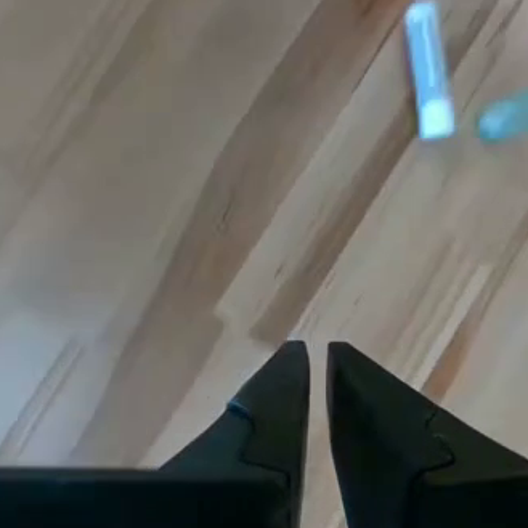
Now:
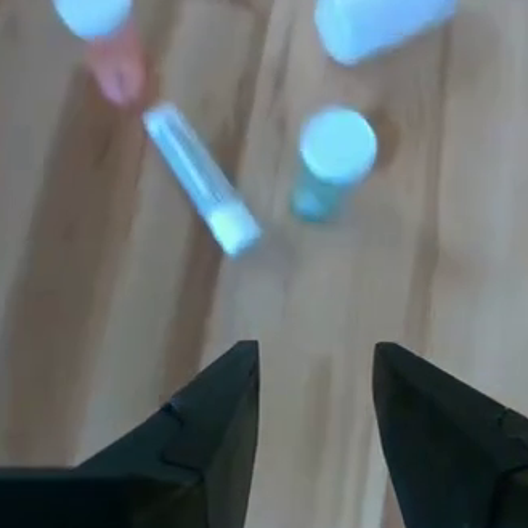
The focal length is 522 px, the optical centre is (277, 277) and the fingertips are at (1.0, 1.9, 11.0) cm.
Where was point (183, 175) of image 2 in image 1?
[419, 63]
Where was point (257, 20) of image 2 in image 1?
out of view
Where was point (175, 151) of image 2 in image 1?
[423, 41]
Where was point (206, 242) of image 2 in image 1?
[409, 122]
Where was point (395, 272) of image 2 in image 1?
[518, 203]
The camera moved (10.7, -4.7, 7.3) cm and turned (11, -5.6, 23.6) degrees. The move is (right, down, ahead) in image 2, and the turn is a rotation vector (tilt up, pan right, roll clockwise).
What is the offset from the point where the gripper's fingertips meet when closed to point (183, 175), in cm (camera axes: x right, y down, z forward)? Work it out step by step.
In image 1: (419, 63)
Lens distortion: small
With the camera's turn undone = (419, 63) rotated by (-11, 5.6, -23.6) degrees = (388, 121)
Shift in x = 388 - 183 = 205 px
Pixels from centre = 388 - 277 = 111 px
Depth = (focal length * move right - pixels from centre * move ahead) / shift = (522 * 10.7 - 111 * 7.3) / 205 = (5585.4 - 810.3) / 205 = 4775.1 / 205 = 23.3 cm
Right of the camera = (x - centre x) * depth / focal length = (183 - 277) * 23.3 / 522 = -4.2 cm
Down from the camera = (y - centre y) * depth / focal length = (175 - 277) * 23.3 / 522 = -4.6 cm
From the fingertips = (right, down, depth) - fingertips = (-4.2, -4.6, 23.3) - (1.0, 1.9, 11.0) = (-5.2, -6.5, 12.3) cm
Between the fingers? no
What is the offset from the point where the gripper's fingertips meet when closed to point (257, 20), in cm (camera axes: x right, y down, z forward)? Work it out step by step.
In image 1: out of view, so can't triangulate
Depth ~ 26.0 cm
Right of the camera = (x - centre x) * depth / focal length = (257 - 277) * 26.0 / 522 = -1.0 cm
Down from the camera = (y - centre y) * depth / focal length = (20 - 277) * 26.0 / 522 = -12.8 cm
From the fingertips = (right, down, depth) - fingertips = (-1.0, -12.8, 26.0) - (1.0, 1.9, 11.0) = (-2.0, -14.7, 15.0) cm
Between the fingers? no
